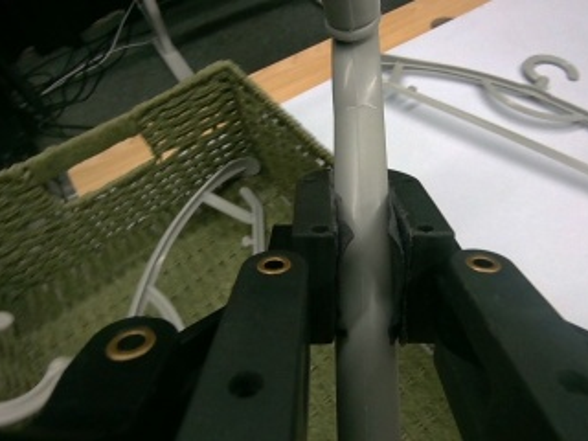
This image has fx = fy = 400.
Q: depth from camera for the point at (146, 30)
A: The depth is 188 cm.
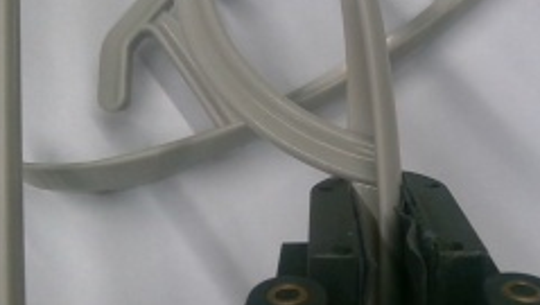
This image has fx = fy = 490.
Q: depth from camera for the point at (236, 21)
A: The depth is 20 cm.
